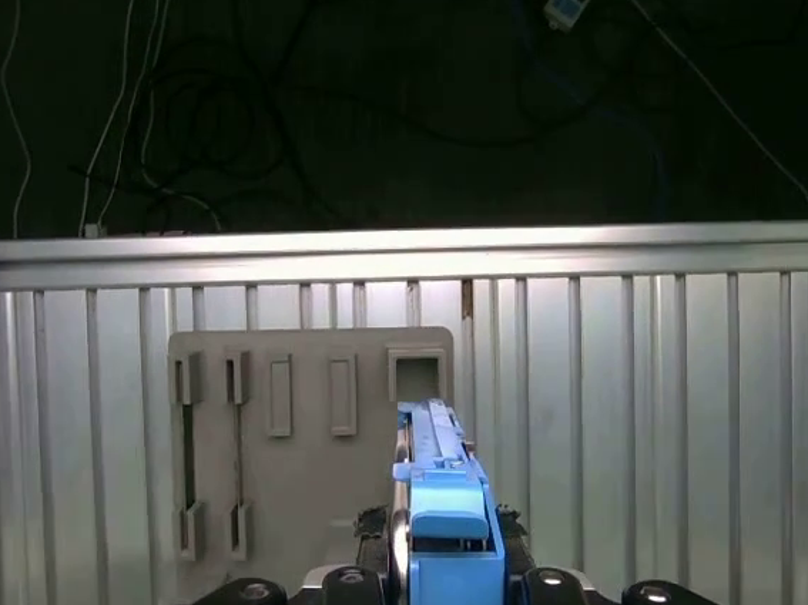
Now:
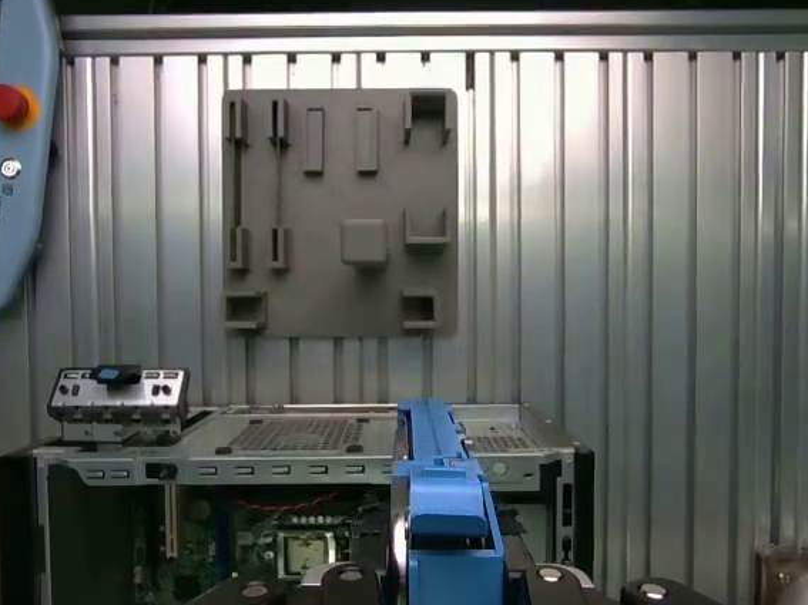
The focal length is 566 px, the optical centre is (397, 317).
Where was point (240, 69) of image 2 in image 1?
[190, 304]
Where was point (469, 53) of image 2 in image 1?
[466, 279]
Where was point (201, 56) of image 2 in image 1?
[143, 288]
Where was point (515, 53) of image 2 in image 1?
[521, 279]
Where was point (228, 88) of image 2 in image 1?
[176, 330]
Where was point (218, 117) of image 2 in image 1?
[165, 365]
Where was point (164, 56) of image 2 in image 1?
[98, 289]
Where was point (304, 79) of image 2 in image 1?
[267, 317]
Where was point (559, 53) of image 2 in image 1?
[574, 277]
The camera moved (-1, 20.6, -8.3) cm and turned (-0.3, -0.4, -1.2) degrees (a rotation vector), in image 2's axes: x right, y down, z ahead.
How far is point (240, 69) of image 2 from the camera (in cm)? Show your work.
Same point in image 1: (190, 304)
Lens distortion: small
Corrected for the turn = (190, 304) rotated by (0.3, 0.4, 1.2) degrees = (195, 297)
Disparity in y = 297 − 69 = 228 px
Pixels from centre = 297 − 317 = -20 px
Depth = (focal length × move down − pixels from centre × move ahead) ÷ disparity = (566 × 20.6 − (-20) × (-8.3)) ÷ 228 = (11659.6 − 166) ÷ 228 = 11493.6 ÷ 228 = 50.4 cm
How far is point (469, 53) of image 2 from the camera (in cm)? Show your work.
Same point in image 1: (466, 279)
Lens distortion: small
Corrected for the turn = (466, 279) rotated by (0.3, 0.4, 1.2) degrees = (471, 277)
Disparity in y = 277 − 53 = 224 px
Pixels from centre = 277 − 317 = -40 px
Depth = (focal length × move down − pixels from centre × move ahead) ÷ disparity = (566 × 20.6 − (-40) × (-8.3)) ÷ 224 = (11659.6 − 332) ÷ 224 = 11327.6 ÷ 224 = 50.6 cm
